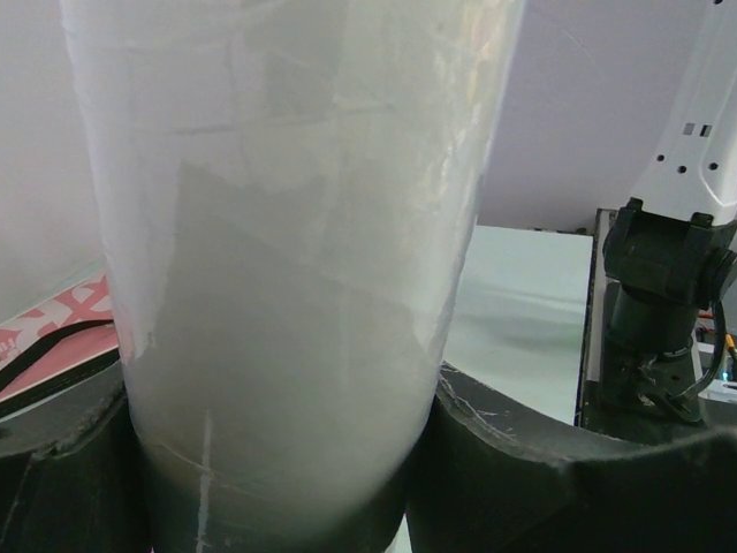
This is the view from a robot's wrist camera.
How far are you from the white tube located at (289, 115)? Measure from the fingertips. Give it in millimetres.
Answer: roughly 99 millimetres
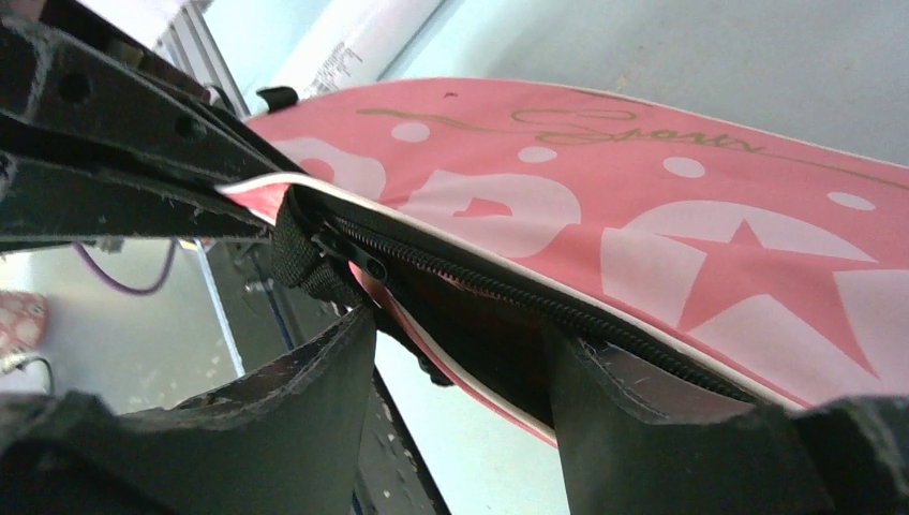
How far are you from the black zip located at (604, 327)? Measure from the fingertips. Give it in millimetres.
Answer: roughly 50 millimetres
